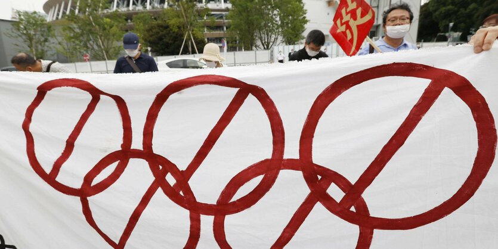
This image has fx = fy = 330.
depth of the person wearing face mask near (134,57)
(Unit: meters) roughly 2.99 meters
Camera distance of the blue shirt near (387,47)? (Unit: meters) roughly 2.20 meters
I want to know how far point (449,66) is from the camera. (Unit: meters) roughly 1.31 meters
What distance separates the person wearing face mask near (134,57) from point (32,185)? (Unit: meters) roughly 1.55 meters
